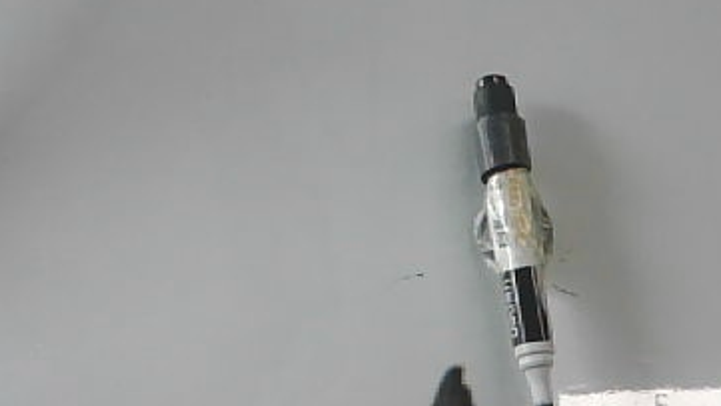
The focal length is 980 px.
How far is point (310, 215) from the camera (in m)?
0.392
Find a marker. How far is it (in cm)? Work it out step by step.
Location: (510, 243)
Edge pixels: (474, 88), (553, 373)
Size in the image = √((553 - 474)² + (373 - 88)²) = 296 px
True size ≈ 11.5 cm
Depth = focal length · true size / size in the image = 980 · 11.5 / 296 = 38.1 cm
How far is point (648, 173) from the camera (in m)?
0.388
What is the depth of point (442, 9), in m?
0.406
